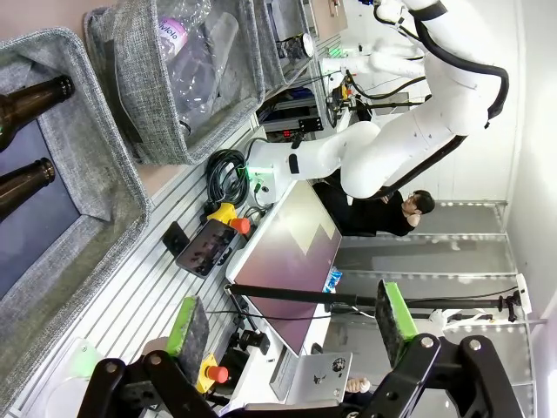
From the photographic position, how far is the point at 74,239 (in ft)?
0.950

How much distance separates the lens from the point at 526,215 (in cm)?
278.1

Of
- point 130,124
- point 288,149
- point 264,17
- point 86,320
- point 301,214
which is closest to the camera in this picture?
point 130,124

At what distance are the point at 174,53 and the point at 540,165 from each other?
348.0 centimetres

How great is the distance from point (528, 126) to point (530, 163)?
1.304 feet

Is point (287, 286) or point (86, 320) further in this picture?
point (287, 286)

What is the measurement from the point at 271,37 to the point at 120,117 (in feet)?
1.270

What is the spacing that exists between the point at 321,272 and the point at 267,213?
1.045 feet

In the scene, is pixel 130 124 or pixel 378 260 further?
pixel 378 260

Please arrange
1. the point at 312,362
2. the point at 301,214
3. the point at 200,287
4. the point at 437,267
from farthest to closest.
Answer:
the point at 437,267 → the point at 301,214 → the point at 312,362 → the point at 200,287

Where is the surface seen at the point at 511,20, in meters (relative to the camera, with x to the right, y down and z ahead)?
(2.255, -1.874, 2.017)

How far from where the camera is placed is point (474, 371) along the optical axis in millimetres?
77

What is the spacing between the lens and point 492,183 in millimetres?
3235

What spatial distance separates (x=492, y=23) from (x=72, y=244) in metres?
3.478

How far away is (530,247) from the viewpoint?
8.764 feet

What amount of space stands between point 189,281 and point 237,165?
13.16 inches

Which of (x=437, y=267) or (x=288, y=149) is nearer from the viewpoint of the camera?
(x=288, y=149)

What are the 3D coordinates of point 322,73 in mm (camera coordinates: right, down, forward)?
(254, -818, 1708)

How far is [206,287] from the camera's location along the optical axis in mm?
765

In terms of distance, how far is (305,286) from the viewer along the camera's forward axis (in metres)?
1.032

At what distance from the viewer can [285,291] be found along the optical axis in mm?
637

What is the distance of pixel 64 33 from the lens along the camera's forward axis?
201mm

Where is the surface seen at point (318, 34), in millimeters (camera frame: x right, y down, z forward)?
(209, -957, 1492)
